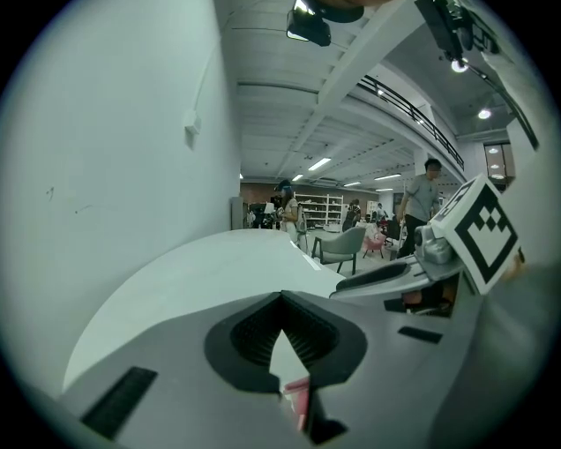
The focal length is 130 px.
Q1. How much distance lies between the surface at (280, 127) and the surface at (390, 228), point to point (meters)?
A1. around 4.420 meters

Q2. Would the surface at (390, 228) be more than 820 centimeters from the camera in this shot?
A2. no

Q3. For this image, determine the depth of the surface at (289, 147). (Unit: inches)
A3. around 129.8 inches

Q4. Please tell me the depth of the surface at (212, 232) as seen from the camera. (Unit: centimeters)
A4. around 93.9 centimeters

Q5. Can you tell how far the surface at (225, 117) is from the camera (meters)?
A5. around 1.018 meters

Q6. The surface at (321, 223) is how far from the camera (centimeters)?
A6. around 504.0 centimeters

